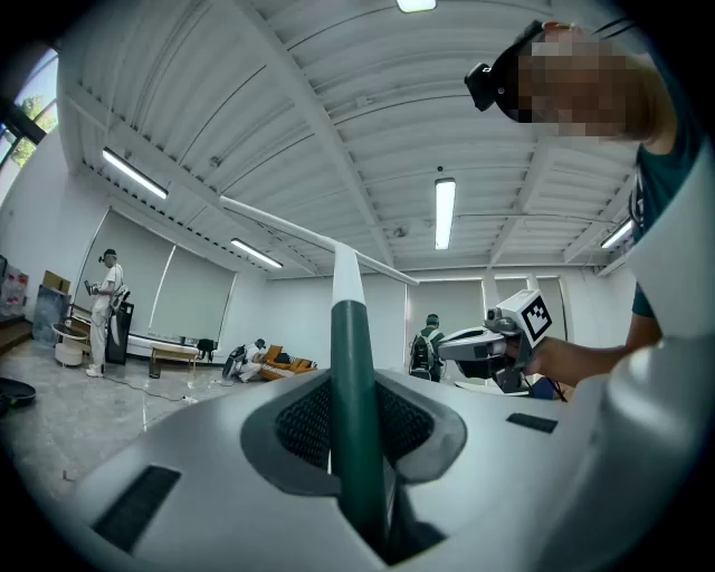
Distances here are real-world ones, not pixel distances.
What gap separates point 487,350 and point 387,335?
8.466ft

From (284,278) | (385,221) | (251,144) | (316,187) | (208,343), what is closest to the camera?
(251,144)

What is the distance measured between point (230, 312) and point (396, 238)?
139.93 inches

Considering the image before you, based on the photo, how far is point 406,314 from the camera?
2.66 m

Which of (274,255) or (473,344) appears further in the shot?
(274,255)

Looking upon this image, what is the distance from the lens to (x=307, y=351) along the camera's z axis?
9.818ft

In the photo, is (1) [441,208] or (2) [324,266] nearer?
(1) [441,208]

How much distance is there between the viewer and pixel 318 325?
309.5 cm

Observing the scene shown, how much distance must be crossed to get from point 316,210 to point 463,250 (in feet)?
7.00

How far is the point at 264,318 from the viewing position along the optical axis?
11.871ft

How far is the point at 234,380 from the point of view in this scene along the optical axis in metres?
2.27

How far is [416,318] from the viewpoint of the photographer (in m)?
2.59

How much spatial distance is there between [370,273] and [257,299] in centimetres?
275.0

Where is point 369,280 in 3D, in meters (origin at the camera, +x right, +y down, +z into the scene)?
(0.313, -0.094, 3.045)

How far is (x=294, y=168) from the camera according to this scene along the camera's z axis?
1.26 metres

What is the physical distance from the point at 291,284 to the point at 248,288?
3.399ft

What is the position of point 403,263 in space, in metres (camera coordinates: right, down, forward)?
(0.871, -0.388, 2.746)

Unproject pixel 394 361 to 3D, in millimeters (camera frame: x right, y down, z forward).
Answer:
(665, 1168, 2442)

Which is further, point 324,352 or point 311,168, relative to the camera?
point 324,352

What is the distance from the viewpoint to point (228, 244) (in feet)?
8.93

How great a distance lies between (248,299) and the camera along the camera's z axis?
354.3cm

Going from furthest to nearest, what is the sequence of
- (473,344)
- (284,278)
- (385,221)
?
(284,278), (385,221), (473,344)

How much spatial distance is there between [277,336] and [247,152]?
3.25 meters
